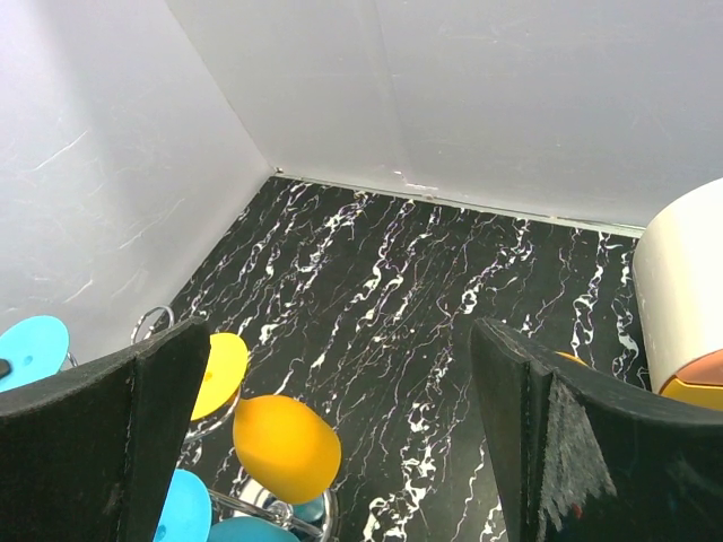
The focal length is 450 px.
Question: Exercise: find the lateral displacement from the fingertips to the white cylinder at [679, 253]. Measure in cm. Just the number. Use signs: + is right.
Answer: 29.8

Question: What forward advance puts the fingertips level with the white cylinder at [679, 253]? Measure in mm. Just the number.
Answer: 181

